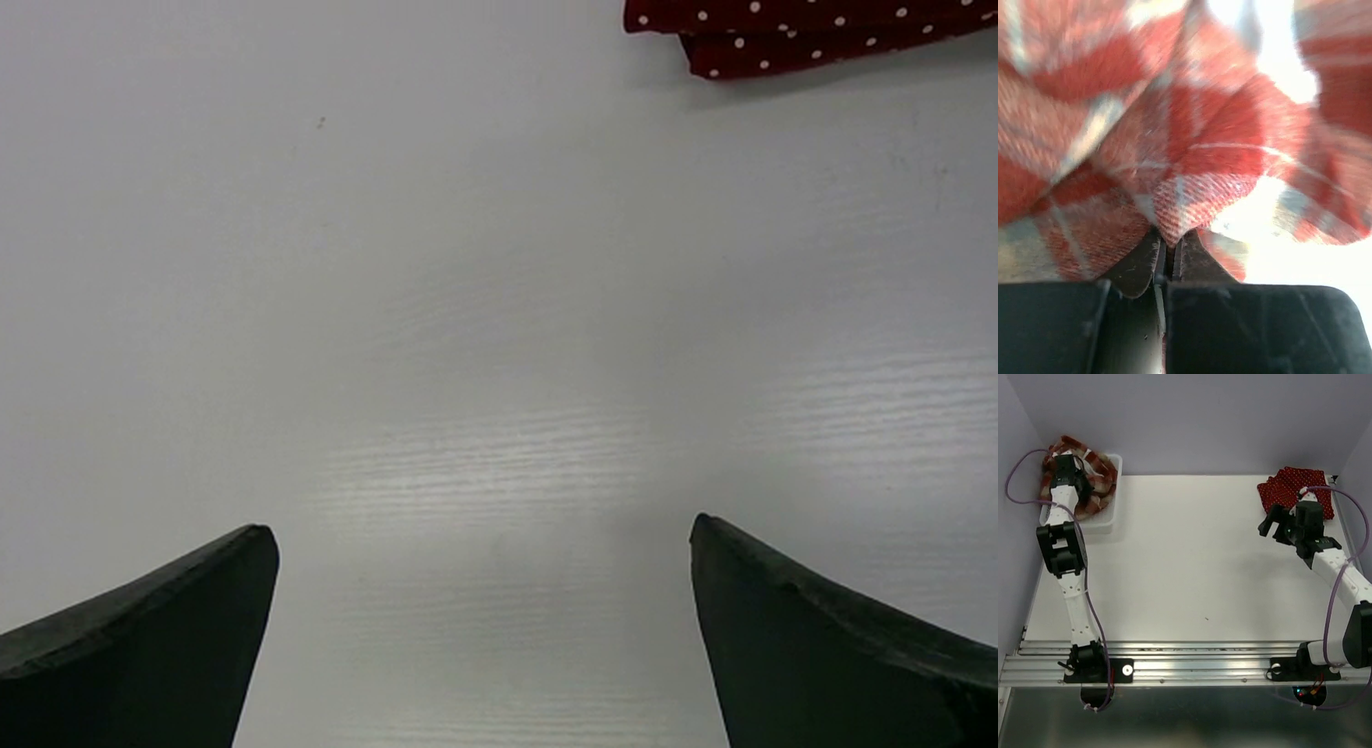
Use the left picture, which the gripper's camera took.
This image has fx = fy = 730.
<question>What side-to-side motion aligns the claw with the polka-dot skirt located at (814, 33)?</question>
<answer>0.110 m right</answer>
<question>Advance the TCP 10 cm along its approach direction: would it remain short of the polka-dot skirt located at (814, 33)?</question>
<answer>Yes</answer>
